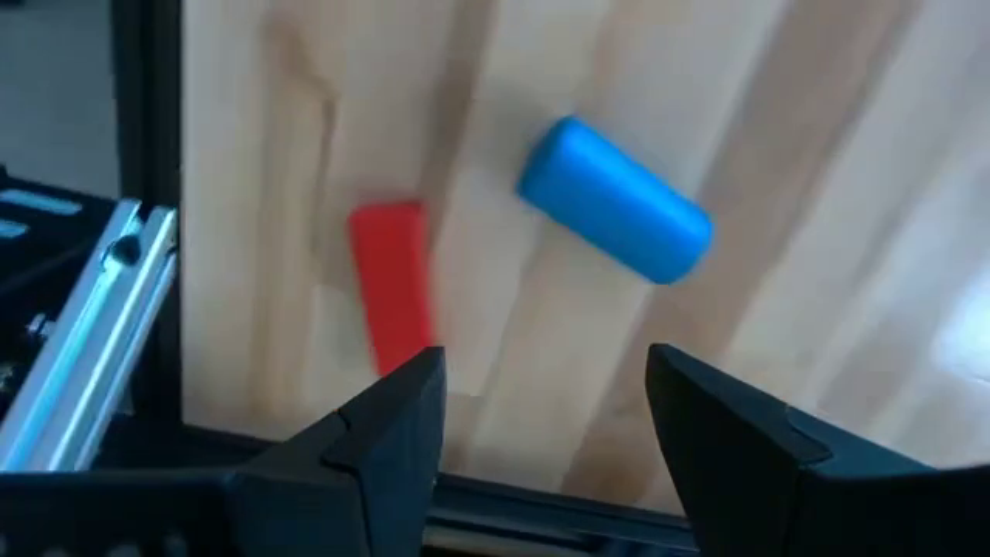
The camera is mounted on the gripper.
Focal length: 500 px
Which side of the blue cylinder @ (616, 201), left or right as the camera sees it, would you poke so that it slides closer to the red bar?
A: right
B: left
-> A
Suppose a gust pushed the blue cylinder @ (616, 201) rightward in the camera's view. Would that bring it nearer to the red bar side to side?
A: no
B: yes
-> A
